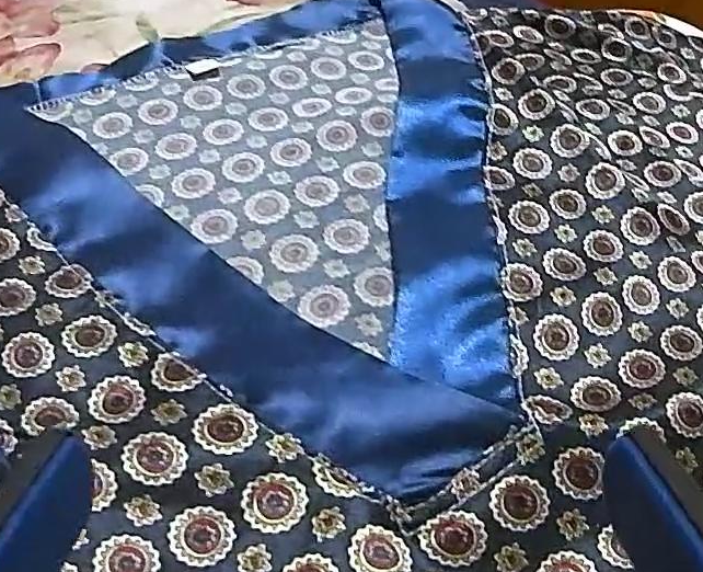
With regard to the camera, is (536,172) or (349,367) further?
(536,172)

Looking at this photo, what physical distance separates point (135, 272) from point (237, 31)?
0.163 m

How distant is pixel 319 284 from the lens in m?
0.212

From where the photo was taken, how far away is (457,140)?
0.857 ft

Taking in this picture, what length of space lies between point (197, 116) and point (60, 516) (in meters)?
0.200

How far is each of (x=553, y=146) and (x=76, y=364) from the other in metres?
0.198

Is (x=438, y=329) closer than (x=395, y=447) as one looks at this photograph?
No

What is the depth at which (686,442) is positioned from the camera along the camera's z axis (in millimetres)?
177

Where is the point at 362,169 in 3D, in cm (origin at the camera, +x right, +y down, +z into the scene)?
(0.4, -4.3, 25.0)

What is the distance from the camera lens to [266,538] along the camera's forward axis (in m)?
0.157

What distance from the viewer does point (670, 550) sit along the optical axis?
0.271ft

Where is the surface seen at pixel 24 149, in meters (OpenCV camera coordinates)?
(-0.125, -0.051, 0.233)

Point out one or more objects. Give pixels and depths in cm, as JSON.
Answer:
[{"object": "bed", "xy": [93, 6], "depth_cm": 90.3}]

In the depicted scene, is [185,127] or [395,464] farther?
[185,127]

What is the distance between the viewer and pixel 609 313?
8.26 inches

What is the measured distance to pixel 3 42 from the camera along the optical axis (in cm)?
82.4

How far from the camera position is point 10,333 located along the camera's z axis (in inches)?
7.41

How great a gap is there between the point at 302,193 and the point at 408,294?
58 mm
